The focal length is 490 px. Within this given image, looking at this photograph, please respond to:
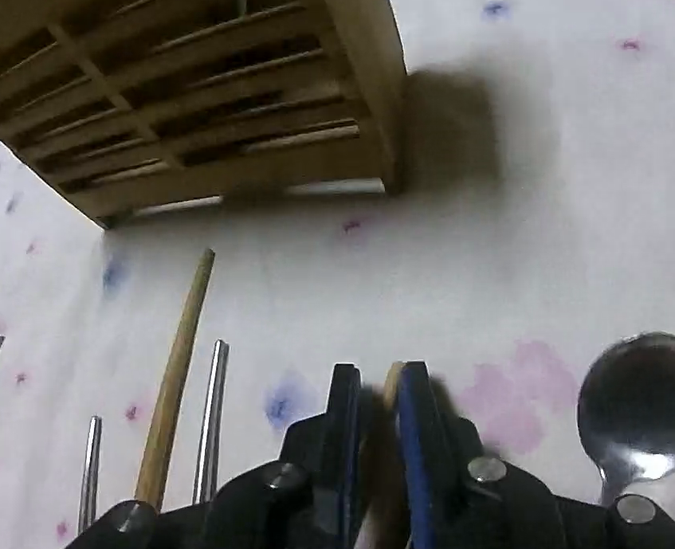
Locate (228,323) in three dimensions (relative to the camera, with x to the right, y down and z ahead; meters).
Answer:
(-0.035, 0.016, 0.156)

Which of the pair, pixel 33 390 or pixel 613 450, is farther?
pixel 33 390

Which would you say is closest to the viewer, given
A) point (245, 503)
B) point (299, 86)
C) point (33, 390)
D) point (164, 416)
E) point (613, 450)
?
point (245, 503)

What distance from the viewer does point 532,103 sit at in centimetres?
15.3

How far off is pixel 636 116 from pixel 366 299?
0.109 meters

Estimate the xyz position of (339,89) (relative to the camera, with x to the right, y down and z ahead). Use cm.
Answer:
(0.0, -4.9, 12.3)

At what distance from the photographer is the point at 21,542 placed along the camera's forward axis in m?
0.143

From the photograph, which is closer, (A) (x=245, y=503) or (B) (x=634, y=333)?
(A) (x=245, y=503)

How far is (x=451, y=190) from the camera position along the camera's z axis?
149 millimetres

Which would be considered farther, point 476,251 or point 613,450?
point 476,251

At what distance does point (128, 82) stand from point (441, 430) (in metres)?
0.123

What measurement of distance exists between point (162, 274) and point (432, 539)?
0.462 feet

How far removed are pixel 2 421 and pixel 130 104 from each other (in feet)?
0.497

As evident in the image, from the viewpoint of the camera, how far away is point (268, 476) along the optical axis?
8.0 cm

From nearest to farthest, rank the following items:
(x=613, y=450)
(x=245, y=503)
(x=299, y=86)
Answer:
(x=245, y=503) → (x=613, y=450) → (x=299, y=86)

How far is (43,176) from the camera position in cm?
17.4

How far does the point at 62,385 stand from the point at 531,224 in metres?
0.180

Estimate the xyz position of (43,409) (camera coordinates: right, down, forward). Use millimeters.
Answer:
(-120, 56, 168)

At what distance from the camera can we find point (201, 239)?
17.8cm

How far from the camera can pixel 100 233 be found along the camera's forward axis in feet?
0.667

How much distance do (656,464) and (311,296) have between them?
0.352 ft

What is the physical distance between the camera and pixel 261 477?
0.080 metres

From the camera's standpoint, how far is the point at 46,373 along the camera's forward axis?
0.579 ft
